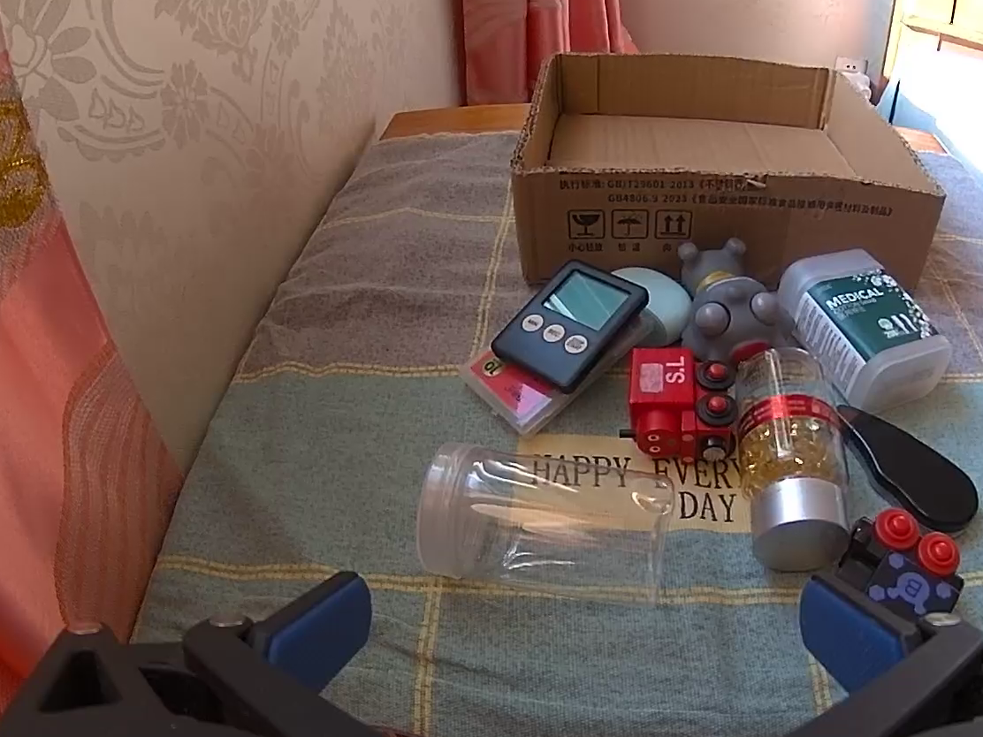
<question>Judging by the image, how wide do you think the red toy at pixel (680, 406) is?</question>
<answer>~4.8 cm</answer>
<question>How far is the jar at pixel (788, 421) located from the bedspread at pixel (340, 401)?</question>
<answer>~22.4 cm</answer>
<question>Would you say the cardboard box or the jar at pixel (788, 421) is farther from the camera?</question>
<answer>the cardboard box</answer>
